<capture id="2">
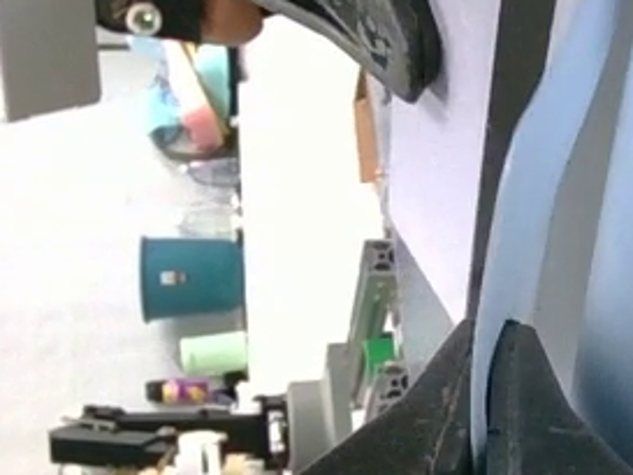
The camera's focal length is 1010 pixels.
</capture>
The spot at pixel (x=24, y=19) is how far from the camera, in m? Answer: 1.07 m.
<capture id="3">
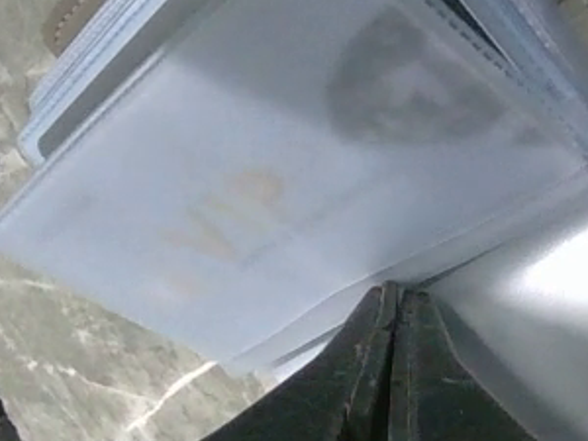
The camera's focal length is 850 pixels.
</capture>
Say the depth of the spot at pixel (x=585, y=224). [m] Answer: 0.13 m.
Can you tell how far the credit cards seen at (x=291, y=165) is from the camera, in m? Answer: 0.13 m.
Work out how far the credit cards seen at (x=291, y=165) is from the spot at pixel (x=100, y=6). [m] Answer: 0.06 m.
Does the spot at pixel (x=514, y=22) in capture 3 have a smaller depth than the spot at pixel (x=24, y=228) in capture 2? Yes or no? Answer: Yes.
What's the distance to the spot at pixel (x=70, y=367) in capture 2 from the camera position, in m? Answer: 3.05 m.
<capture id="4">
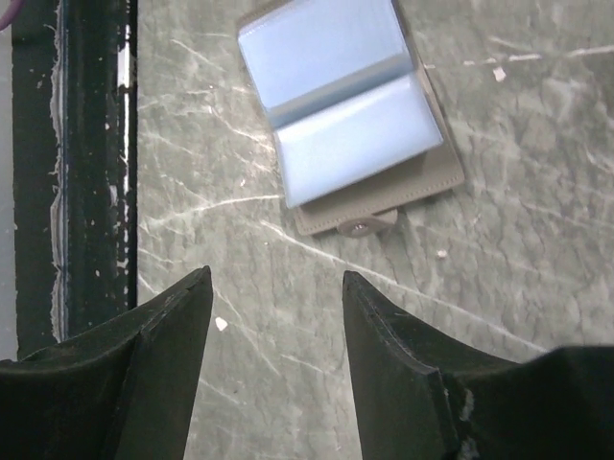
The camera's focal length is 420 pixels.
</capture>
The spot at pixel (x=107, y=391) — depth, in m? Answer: 0.06 m.
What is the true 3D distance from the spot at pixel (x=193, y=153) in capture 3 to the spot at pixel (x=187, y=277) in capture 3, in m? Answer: 0.03 m.
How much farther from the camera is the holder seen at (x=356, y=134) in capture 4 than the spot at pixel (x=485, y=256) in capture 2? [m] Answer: 0.09 m.
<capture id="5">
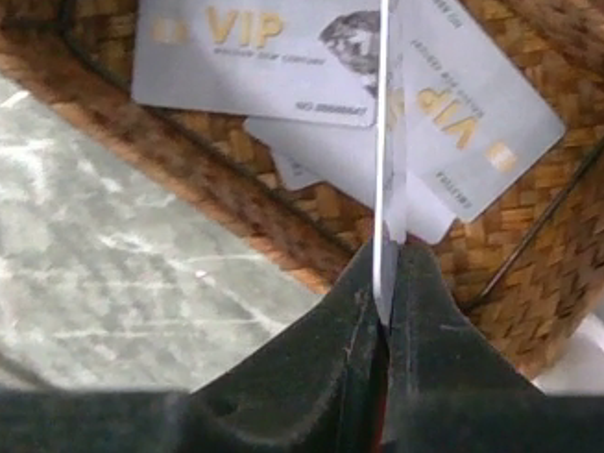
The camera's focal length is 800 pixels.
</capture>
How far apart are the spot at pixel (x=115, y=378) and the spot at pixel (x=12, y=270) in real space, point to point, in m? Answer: 0.06 m.
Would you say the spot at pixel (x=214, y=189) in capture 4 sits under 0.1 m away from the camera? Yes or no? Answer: No.
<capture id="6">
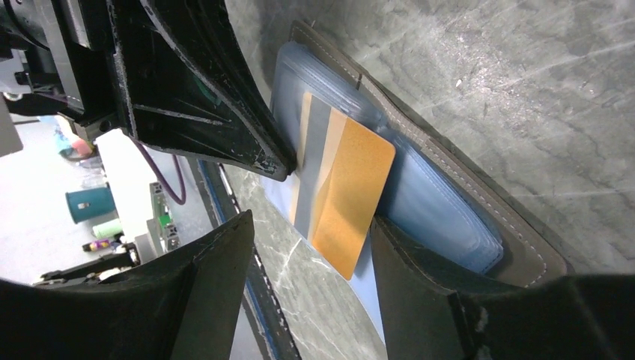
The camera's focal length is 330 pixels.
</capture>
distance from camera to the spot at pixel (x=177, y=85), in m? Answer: 0.16 m.
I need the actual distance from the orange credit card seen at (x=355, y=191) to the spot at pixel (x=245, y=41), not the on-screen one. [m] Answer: 0.15 m.
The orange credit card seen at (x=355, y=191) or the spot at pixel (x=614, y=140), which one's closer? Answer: The spot at pixel (x=614, y=140).
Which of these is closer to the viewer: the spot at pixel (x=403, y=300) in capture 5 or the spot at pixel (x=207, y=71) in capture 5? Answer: The spot at pixel (x=403, y=300) in capture 5.
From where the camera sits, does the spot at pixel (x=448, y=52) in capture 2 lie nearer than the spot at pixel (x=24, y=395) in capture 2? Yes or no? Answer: Yes.
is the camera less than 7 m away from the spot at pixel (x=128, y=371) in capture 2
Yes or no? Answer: Yes.
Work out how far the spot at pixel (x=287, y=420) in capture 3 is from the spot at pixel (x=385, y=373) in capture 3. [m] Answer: 0.02 m.
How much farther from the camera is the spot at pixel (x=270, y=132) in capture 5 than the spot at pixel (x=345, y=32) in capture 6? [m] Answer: 0.15 m.
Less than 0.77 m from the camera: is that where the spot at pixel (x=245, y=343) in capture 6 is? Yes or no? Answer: Yes.
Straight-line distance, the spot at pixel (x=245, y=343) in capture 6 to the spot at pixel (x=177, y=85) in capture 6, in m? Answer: 0.40 m.
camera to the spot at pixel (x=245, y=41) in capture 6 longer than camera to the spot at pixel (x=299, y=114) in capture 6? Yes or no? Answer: Yes.
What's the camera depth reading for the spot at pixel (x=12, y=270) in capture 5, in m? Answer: 0.32 m.
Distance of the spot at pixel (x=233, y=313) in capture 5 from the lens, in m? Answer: 0.32 m.
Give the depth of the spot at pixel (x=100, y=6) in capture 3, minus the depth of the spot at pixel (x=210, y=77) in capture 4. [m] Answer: -0.13 m.
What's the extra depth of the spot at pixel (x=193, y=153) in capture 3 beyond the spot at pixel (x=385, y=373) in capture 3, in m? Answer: 0.03 m.
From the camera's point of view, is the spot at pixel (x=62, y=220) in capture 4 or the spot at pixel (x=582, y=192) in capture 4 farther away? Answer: The spot at pixel (x=62, y=220) in capture 4.
